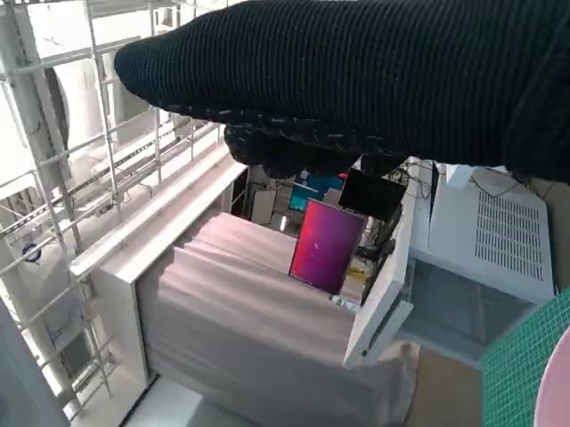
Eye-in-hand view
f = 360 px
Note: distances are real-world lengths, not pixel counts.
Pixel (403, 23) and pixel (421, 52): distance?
around 0.7 centimetres
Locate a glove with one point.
(356, 81)
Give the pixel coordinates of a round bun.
not in the image
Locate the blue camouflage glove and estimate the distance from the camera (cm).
blue camouflage glove not found
